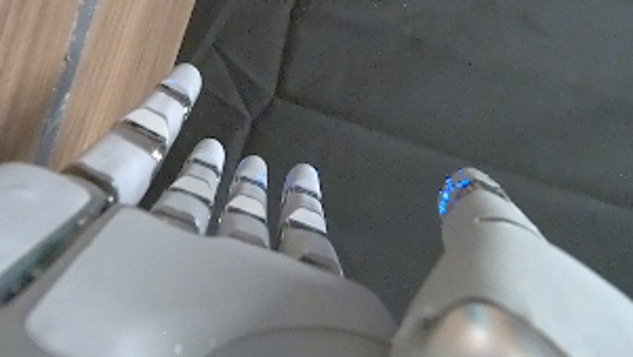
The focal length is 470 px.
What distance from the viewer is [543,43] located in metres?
0.489

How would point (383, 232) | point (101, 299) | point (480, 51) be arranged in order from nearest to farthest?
1. point (101, 299)
2. point (480, 51)
3. point (383, 232)

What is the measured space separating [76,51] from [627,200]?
577 millimetres

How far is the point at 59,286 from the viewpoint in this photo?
60 mm

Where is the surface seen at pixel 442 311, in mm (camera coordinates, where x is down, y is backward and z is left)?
(14, -58, -14)

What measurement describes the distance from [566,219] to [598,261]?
0.213 ft

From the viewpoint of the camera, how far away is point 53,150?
21.4cm

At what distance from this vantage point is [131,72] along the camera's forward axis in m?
0.298

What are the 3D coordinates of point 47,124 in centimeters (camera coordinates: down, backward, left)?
(-2.2, -19.6, 12.0)

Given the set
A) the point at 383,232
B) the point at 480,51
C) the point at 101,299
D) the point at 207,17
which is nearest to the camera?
the point at 101,299

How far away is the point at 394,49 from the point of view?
47.4 cm

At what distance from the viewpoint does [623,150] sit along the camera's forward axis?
0.535m

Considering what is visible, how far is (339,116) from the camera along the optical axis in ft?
1.605

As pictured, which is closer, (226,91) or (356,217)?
(226,91)

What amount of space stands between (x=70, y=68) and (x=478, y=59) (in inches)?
15.93

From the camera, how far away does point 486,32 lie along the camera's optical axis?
1.573 ft

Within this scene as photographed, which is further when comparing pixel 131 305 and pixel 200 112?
pixel 200 112

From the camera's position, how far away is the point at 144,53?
310 millimetres

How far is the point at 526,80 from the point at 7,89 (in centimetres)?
48.0

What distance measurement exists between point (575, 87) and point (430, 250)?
8.69 inches

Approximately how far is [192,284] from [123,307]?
1.0 cm

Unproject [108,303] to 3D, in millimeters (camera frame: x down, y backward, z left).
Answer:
(15, -61, 28)

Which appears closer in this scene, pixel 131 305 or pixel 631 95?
pixel 131 305
